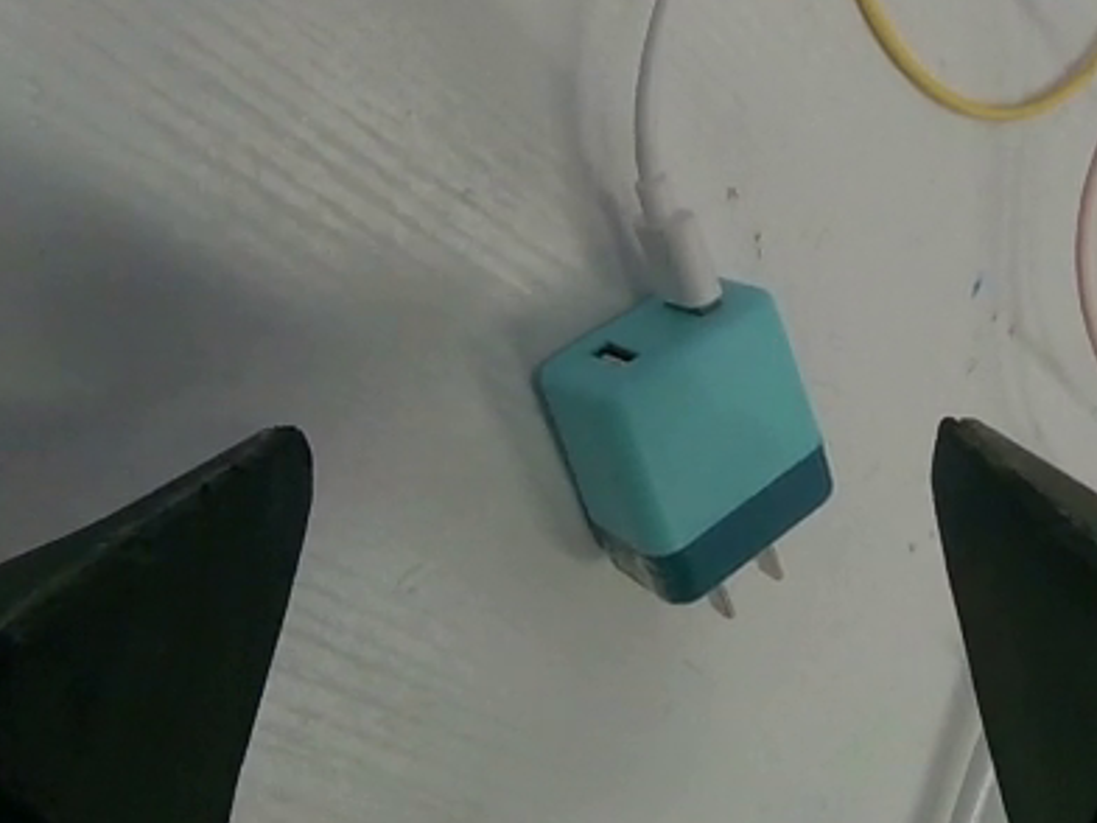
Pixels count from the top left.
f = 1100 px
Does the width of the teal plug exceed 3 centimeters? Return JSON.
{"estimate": true}
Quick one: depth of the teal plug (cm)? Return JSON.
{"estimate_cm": 18.0}
